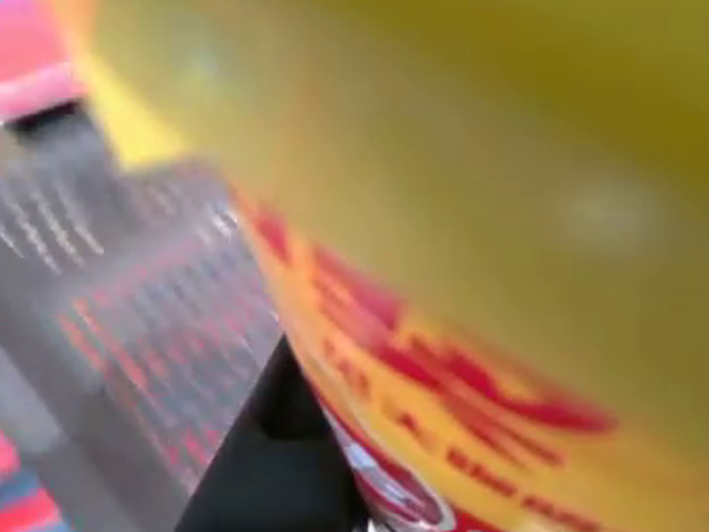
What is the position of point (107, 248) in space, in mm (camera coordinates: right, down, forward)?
(-131, -10, 392)

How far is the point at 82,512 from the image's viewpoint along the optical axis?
11.45 inches

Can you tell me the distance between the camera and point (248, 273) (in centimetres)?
42.7

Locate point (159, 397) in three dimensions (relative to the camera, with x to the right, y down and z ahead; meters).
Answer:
(-0.102, 0.070, 0.384)

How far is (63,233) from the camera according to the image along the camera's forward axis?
0.371m

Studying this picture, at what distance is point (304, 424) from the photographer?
87 millimetres

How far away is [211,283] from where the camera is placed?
41.9cm

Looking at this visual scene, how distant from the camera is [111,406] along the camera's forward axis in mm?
378

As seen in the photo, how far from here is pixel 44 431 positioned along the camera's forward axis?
0.304 metres

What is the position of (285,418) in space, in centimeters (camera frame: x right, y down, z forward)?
(-0.8, 1.9, 8.8)

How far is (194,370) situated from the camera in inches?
15.47

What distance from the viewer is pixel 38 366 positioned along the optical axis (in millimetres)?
343
